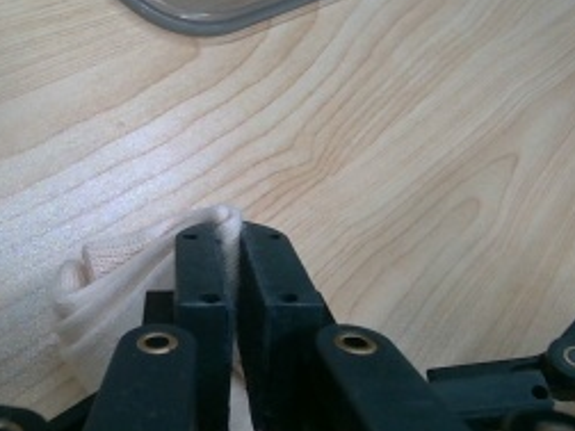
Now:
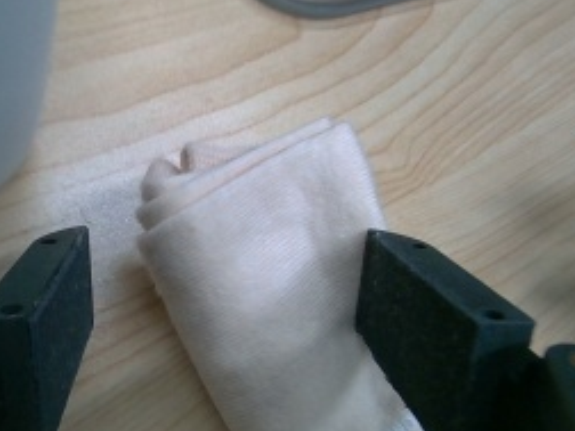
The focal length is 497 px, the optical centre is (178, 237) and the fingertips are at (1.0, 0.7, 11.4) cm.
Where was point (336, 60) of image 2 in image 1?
[235, 71]
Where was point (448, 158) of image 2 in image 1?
[348, 147]
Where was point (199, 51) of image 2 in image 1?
[106, 79]
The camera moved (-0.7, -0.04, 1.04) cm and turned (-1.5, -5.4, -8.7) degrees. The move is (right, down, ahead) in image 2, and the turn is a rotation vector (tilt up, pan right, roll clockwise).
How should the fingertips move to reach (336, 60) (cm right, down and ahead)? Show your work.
In image 1: (235, 71)
Lens distortion: small
Corrected for the turn = (235, 71) rotated by (1.5, 5.4, 8.7) degrees = (310, 68)
Shift in x = 310 - 336 = -26 px
Pixels from centre = 310 - 178 = 132 px
Depth = (focal length · move right - pixels from centre · move ahead) / shift = (497 · (-0.7) - 132 · 1.04) / (-26) = (-347.9 - 137.28) / (-26) = -485.18 / (-26) = 18.7 cm
Right of the camera = (x - centre x) · depth / focal length = (336 - 178) · 18.7 / 497 = 5.9 cm
Down from the camera = (y - centre y) · depth / focal length = (60 - 237) · 18.7 / 497 = -6.7 cm
From the fingertips = (right, down, depth) - fingertips = (5.9, -6.7, 18.7) - (1.0, 0.7, 11.4) = (4.9, -7.4, 7.3) cm
Between the fingers? no
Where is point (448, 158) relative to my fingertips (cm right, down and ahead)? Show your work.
In image 1: (348, 147)
Lens distortion: small
Corrected for the turn = (348, 147) rotated by (1.5, 5.4, 8.7) degrees = (416, 161)
Shift in x = 416 - 448 = -32 px
Pixels from centre = 416 - 178 = 238 px
Depth = (focal length · move right - pixels from centre · move ahead) / shift = (497 · (-0.7) - 238 · 1.04) / (-32) = (-347.9 - 247.52) / (-32) = -595.42 / (-32) = 18.6 cm
Right of the camera = (x - centre x) · depth / focal length = (448 - 178) · 18.6 / 497 = 10.1 cm
Down from the camera = (y - centre y) · depth / focal length = (158 - 237) · 18.6 / 497 = -3.0 cm
From the fingertips = (right, down, depth) - fingertips = (10.1, -3.0, 18.6) - (1.0, 0.7, 11.4) = (9.1, -3.7, 7.2) cm
Between the fingers? no
